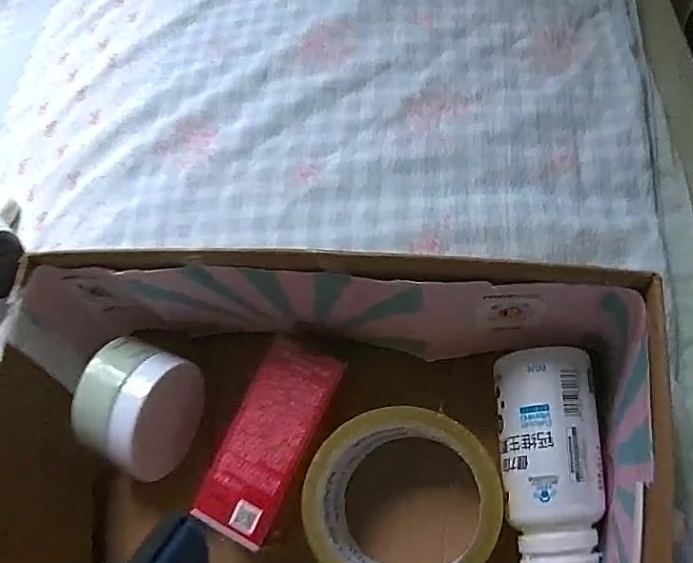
[request] Please tell me the depth of the white pill bottle as seen from the camera. Tell me briefly.
[reply] It's roughly 0.236m from the lens.
[request] Between the point at (398, 461) and the point at (161, 52), what's closest to the camera? Tell me briefly.
[reply] The point at (398, 461), it seems.
[request] How far does the tape roll lie from the point of view of this shot? Tell me briefly.
[reply] Approximately 0.288m.
[request] Tell me how far it is between the point at (30, 307) and the point at (441, 136). Tell me briefly.
[reply] They're about 0.265m apart.
[request] How far does the camera sit from the bed at (295, 89)? Tell me briefly.
[reply] About 0.405m.
[request] What's the distance from my viewpoint to the red carton? Tell me briefly.
[reply] 0.275m.
